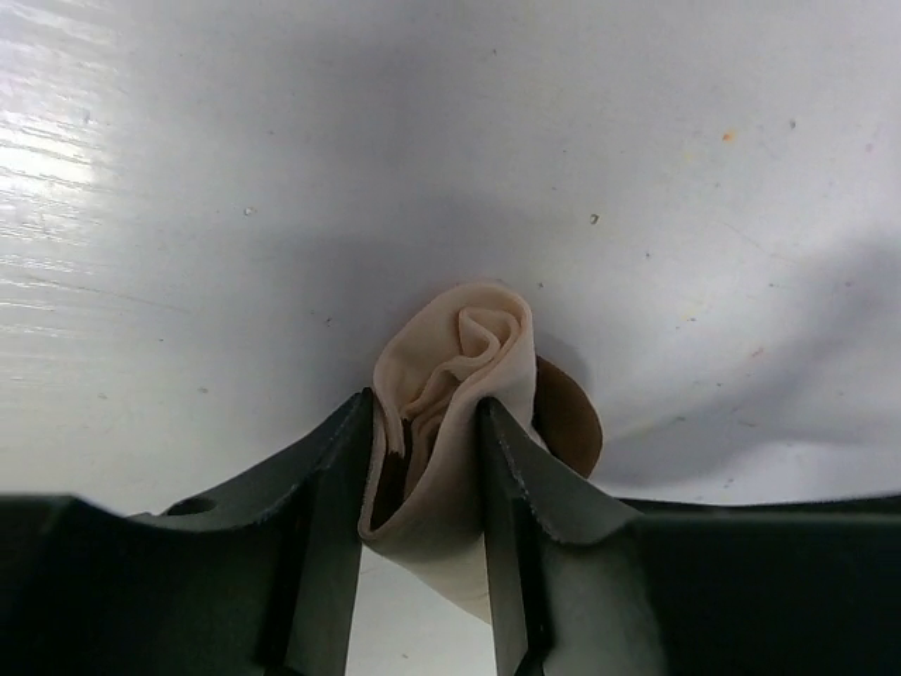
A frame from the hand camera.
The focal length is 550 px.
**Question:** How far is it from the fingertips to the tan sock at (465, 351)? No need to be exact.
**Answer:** Estimated at 0.02 m.

